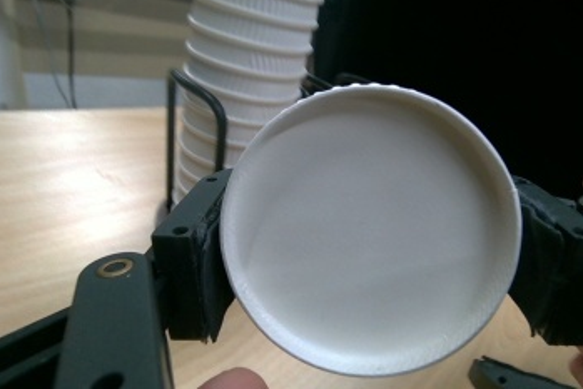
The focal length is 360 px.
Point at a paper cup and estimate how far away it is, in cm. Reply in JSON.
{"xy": [371, 209], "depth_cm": 8.9}
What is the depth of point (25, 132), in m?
0.352
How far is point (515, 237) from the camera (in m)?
0.082
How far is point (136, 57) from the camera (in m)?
1.436
